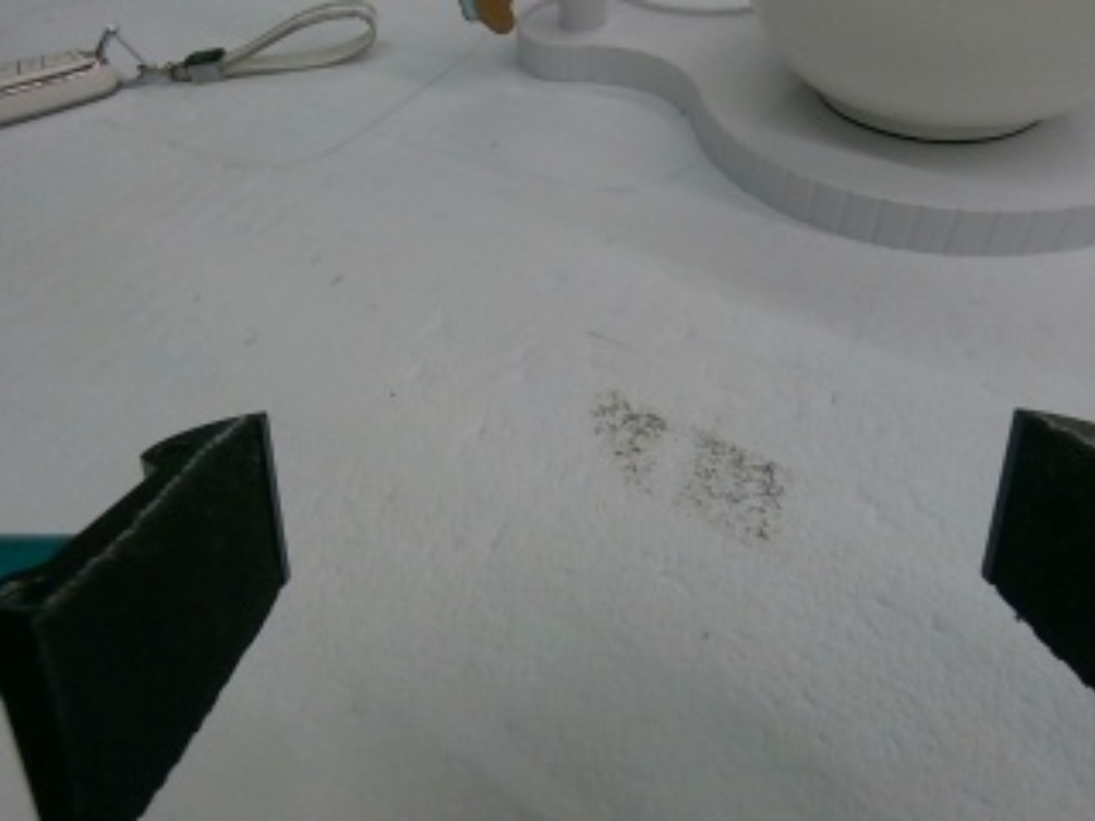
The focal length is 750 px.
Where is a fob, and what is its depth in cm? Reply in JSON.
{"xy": [18, 90], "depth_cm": 31.8}
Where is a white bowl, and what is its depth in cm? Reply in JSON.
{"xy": [939, 70], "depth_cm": 19.6}
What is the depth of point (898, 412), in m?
0.178
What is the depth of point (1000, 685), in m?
0.134
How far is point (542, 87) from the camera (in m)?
0.305
